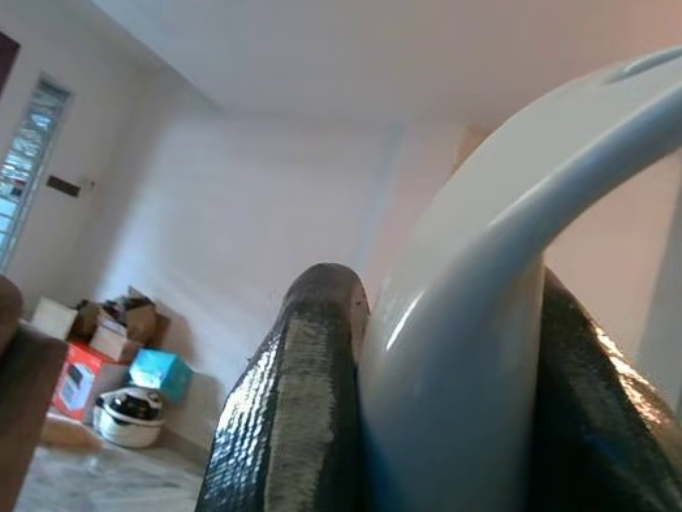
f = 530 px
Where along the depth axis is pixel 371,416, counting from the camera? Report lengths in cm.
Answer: about 6.0 centimetres
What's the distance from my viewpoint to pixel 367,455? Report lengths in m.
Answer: about 0.060 metres
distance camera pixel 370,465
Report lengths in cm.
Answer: about 6.0 centimetres
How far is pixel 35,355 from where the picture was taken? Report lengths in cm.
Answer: about 89.8 centimetres
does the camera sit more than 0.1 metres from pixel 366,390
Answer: no
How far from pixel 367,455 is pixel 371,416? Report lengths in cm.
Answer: about 0.4 centimetres
